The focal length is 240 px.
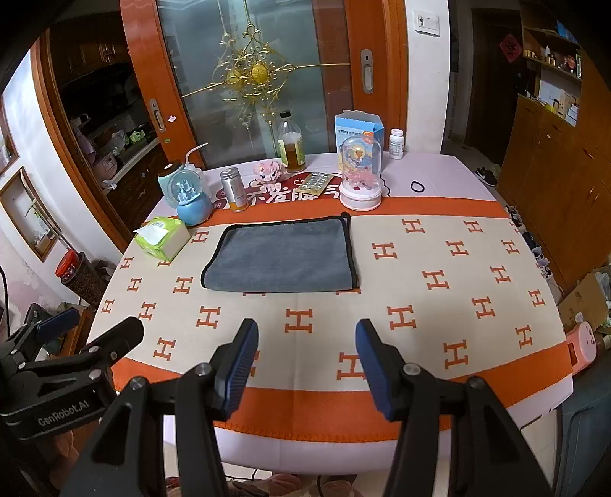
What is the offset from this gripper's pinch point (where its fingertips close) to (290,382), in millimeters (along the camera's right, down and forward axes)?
(-26, 143, 190)

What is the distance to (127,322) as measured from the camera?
11.4 cm

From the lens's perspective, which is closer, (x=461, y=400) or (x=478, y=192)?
(x=461, y=400)

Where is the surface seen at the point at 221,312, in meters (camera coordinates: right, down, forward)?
(-0.159, 0.094, 0.411)

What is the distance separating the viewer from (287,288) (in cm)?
41.4

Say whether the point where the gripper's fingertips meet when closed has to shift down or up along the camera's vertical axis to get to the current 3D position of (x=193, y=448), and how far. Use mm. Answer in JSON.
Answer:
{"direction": "down", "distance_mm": 19}

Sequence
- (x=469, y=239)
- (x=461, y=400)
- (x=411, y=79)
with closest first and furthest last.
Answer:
(x=461, y=400) < (x=469, y=239) < (x=411, y=79)

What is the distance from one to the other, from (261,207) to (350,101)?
492 millimetres

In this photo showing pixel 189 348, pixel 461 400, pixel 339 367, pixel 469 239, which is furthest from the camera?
pixel 469 239

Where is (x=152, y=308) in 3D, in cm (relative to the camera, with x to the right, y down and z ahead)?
(-34.3, 10.2, 43.2)

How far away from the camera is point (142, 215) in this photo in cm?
138.6

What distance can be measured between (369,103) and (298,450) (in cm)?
92.1

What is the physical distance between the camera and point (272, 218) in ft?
1.853

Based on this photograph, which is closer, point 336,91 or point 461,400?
point 461,400

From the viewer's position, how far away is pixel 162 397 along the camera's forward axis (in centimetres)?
7.0

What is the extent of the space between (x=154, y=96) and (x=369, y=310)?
1.016 meters

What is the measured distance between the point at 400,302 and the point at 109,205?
1.557 m

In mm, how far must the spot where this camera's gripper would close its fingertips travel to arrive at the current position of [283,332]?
260

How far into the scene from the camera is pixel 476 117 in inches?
81.37

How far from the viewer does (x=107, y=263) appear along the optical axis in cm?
122.5

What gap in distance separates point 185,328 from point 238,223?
29.1 cm

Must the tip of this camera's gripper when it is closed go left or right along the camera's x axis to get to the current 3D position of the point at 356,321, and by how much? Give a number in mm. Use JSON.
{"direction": "right", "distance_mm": 81}

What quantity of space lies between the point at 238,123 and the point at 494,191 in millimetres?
2368

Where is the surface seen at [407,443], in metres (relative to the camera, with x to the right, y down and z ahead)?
(0.031, 0.055, 0.050)

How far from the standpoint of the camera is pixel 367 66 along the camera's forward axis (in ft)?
1.770

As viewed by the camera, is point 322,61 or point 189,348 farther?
point 322,61

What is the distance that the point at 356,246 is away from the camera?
0.475 metres
